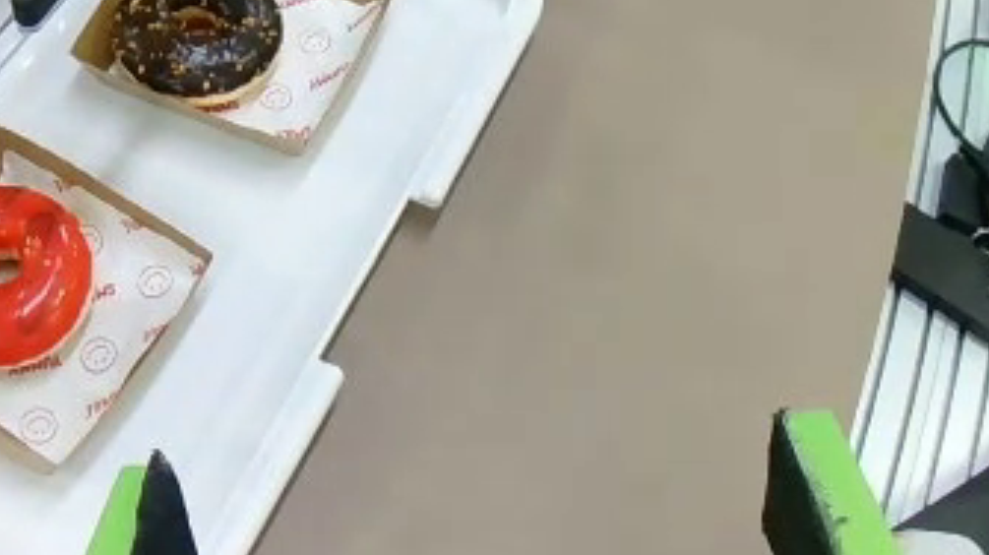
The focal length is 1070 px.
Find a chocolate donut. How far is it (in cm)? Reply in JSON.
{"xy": [196, 25], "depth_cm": 57.4}
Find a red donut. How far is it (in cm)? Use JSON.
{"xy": [1, 270], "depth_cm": 49.2}
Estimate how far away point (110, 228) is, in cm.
52.4
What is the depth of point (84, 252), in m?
0.497
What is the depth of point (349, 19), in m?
0.610
